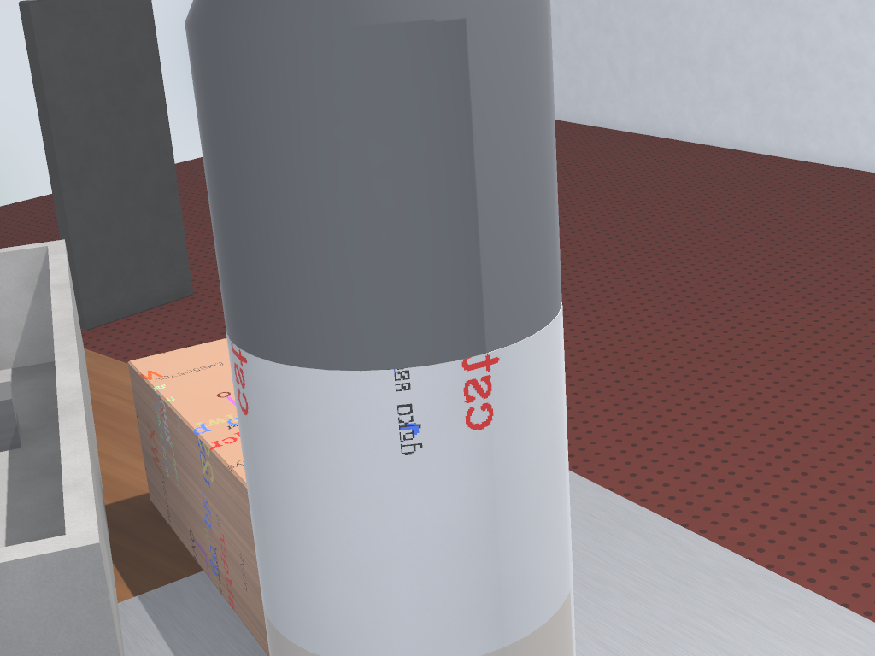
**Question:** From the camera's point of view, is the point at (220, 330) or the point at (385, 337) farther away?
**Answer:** point at (220, 330)

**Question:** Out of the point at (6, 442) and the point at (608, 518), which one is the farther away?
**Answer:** point at (6, 442)

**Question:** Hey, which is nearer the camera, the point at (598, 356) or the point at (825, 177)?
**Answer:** point at (598, 356)

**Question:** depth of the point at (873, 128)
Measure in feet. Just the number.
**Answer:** 14.2

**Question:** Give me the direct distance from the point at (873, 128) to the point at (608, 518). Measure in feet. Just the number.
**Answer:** 13.6

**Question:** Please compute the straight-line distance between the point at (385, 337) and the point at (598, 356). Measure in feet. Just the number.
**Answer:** 8.7

